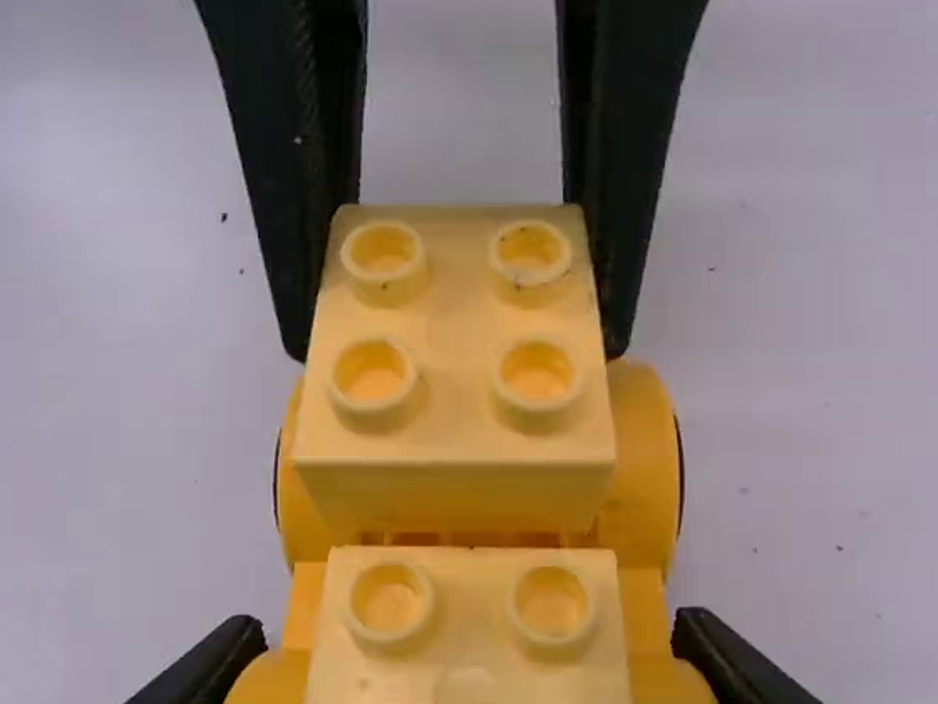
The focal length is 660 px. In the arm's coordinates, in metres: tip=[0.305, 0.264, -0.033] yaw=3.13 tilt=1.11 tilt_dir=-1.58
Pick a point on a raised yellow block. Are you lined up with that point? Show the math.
Raised yellow block: pixel (456, 336)
Where the gripper would land if lowered vertically: (475, 651)
Error right in the picture ≈ 0.000 m
Error up in the picture ≈ 0.018 m
Picture right, in the arm's axes = (cos(yaw), sin(yaw)) = (cos(3.13), sin(3.13)) = (-1.000, 0.012)
Picture up, in the arm's axes = (-sin(yaw), cos(yaw)) = (-0.012, -1.000)
Move = error right × picture right + error up × picture up = 0.000 × (-1.000, 0.012) + 0.018 × (-0.012, -1.000) = (0.000, -0.018) m
Goal = tip + move = (0.305, 0.264) + (0.000, -0.018) = (0.305, 0.246) m
Length of the move = √(0.000² + (-0.018)²) = 0.018 m
Lined up (within 0.02 m)? 0.018 < 0.02, so yes
